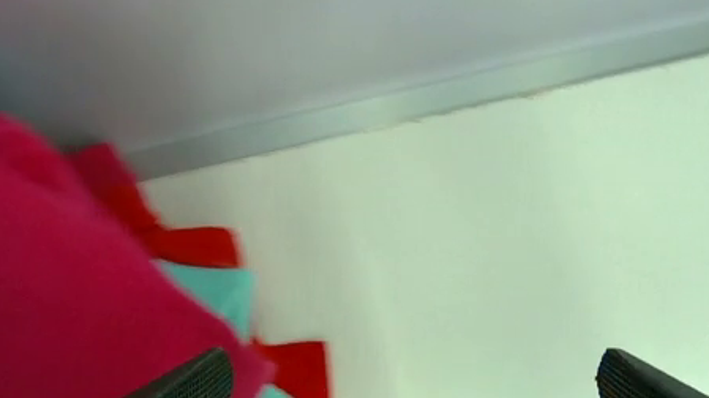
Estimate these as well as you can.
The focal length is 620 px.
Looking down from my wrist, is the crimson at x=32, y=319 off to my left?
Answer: yes
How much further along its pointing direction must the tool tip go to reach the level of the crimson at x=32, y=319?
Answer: About 0.035 meters along the axis.
